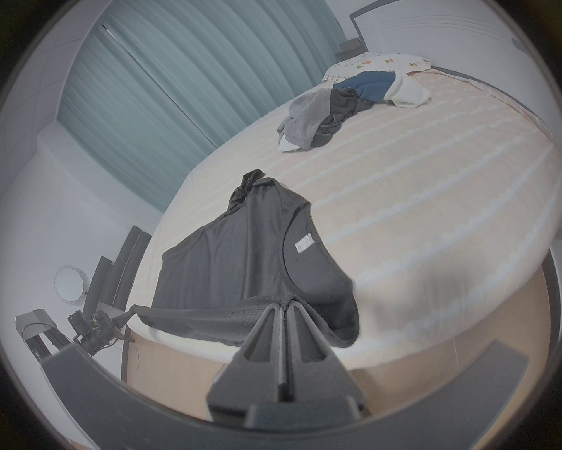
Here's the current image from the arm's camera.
From where the camera stands, is the surface at [317, 201] or the surface at [273, 121] closer?
=> surface at [317, 201]
distance camera the surface at [407, 186]
I need it in inches. Digits only.
=> 7.7
Work out how far the surface at [407, 186] is from the surface at [285, 273]. I need it in inches. Digits only.
=> 9.4
Estimate how far the surface at [250, 99] lies from the surface at [389, 194] in the physical scene. I need it in inches. Digits only.
=> 61.5
